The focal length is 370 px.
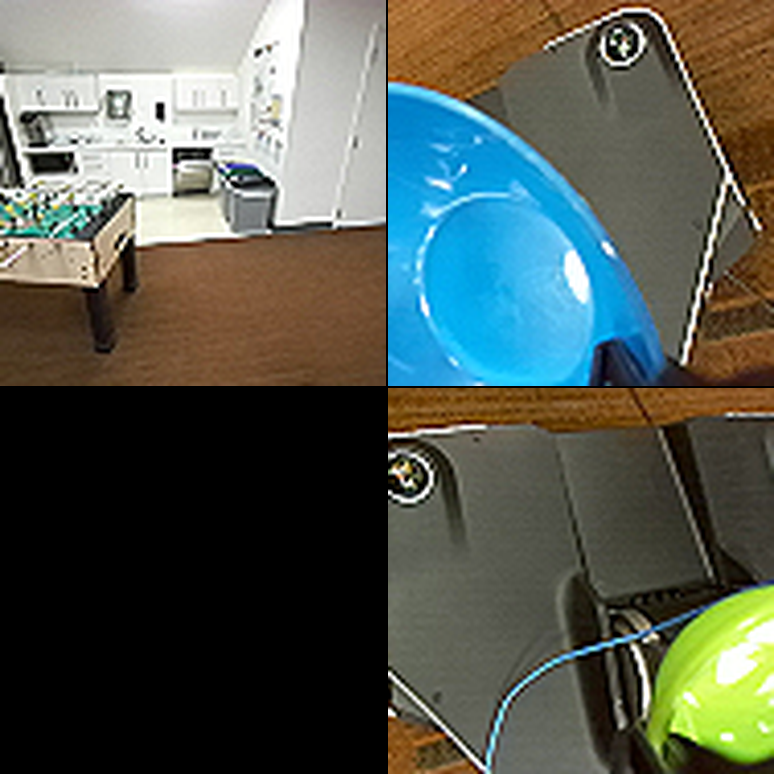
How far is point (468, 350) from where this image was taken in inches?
6.91

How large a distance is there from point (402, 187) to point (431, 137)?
0.128ft

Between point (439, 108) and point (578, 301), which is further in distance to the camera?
point (578, 301)

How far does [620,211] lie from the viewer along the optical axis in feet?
1.39

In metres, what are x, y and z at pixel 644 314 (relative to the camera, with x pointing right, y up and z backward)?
(0.017, -0.033, -0.103)

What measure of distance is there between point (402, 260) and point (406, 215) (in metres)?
0.02

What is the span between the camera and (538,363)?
0.539ft

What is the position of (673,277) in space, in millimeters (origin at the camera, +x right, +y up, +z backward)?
(96, -88, -392)

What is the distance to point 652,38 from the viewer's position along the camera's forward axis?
1.481ft

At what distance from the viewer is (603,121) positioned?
0.45 meters

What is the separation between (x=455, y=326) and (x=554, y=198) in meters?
0.09

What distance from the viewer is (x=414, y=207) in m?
0.17

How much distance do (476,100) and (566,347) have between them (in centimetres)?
55.1

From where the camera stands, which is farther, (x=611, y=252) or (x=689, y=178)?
(x=689, y=178)

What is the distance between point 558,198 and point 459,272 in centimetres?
8.0

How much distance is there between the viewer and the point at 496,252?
0.17 m

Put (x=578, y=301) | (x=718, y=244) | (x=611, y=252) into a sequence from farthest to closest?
1. (x=718, y=244)
2. (x=578, y=301)
3. (x=611, y=252)

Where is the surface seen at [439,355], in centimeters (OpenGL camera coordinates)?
(-6.8, -7.8, -17.6)

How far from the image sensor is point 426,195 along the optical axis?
0.542 feet

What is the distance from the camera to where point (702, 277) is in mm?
384

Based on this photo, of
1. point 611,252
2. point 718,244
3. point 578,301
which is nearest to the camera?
point 611,252

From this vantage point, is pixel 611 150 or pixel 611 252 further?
pixel 611 150

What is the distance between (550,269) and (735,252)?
0.33m
